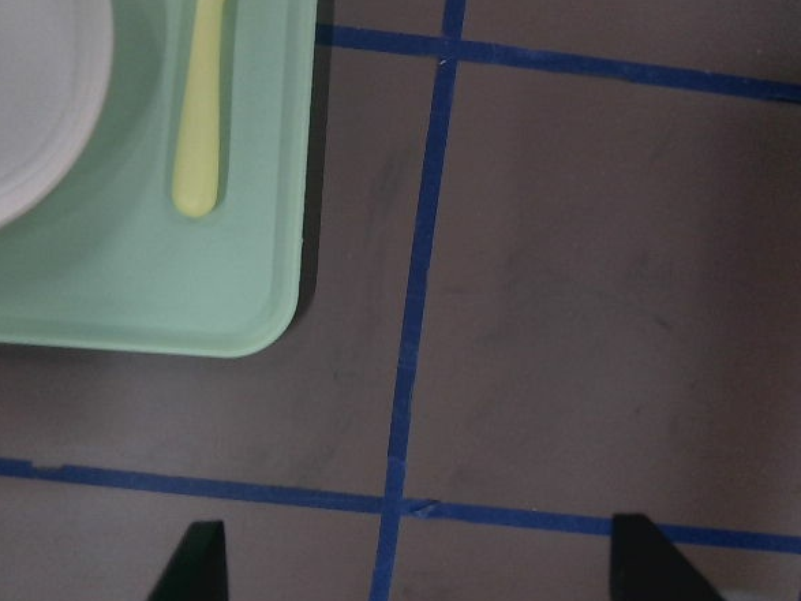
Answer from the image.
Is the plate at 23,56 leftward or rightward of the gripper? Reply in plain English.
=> From the hand's current position, the plate at 23,56 is to the left.
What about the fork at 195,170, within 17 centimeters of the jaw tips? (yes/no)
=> no
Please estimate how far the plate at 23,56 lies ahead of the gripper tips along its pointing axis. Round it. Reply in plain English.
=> The gripper's remaining advance to be level with the plate at 23,56 is 16 centimeters.
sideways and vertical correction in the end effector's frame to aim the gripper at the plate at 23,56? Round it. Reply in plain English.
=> The in-plane displacement from the gripper axis to the plate at 23,56 amounts to 18 centimeters left and 16 centimeters up.
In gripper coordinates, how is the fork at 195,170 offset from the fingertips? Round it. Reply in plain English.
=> In the end effector's own frame, reaching the fork at 195,170 takes a move of 10 centimeters left, 11 centimeters up and 16 centimeters forward.
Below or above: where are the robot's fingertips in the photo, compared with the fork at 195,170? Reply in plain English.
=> The robot's fingertips appear below the fork at 195,170 in the photo.
